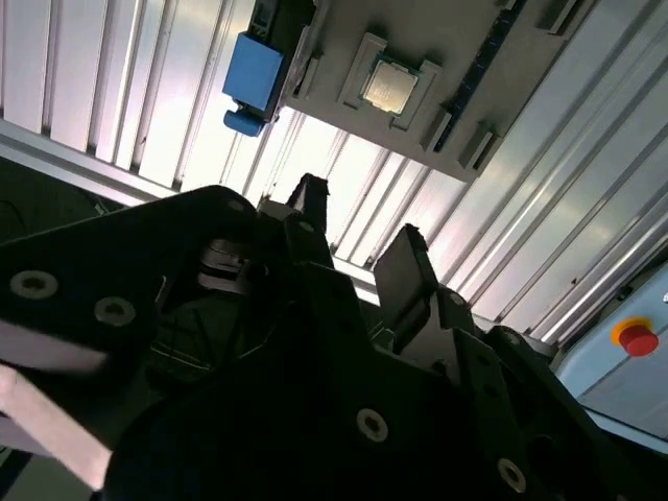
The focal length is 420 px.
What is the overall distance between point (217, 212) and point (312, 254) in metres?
0.025

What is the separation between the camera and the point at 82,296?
66 mm

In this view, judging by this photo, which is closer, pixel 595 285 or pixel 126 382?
pixel 126 382

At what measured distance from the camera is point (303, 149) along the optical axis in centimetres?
36.3

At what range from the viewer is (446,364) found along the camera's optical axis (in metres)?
0.096

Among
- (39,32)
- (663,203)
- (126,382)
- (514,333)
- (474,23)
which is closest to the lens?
(126,382)

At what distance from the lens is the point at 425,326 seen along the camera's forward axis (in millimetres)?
119

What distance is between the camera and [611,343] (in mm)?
407

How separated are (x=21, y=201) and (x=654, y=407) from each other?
1.678 metres

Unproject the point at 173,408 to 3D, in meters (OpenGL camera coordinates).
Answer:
(-0.023, -0.023, -0.060)

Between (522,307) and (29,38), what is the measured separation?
0.514 metres

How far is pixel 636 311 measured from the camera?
1.268ft

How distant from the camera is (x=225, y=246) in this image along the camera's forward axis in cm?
9.9

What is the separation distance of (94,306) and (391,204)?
33.9 cm

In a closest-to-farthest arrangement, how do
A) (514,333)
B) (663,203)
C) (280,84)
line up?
(514,333), (280,84), (663,203)

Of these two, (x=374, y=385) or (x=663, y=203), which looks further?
(x=663, y=203)

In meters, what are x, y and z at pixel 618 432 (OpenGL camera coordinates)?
(0.340, -0.219, -0.486)

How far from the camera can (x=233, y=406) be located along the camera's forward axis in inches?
2.54

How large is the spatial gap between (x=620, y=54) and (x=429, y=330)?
32.6 centimetres

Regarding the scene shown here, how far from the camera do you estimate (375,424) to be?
66mm

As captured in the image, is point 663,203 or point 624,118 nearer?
point 624,118

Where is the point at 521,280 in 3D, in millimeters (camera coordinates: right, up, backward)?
(194, -32, -423)

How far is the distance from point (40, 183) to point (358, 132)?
1.368 metres
